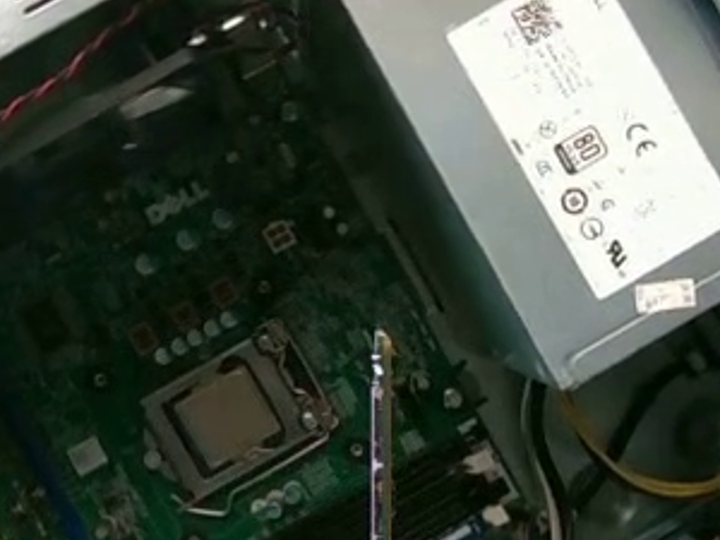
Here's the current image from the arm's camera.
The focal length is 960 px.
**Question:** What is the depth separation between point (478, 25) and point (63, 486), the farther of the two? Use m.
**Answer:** Point (63, 486) sits 0.130 m further back.

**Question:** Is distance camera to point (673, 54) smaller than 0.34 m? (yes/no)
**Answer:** yes

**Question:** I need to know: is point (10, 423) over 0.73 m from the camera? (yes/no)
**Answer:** no

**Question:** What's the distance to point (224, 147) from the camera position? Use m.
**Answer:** That's 0.378 m.

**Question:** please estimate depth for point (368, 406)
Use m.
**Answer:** 0.370 m from the camera.

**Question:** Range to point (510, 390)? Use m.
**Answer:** Its depth is about 0.394 m.

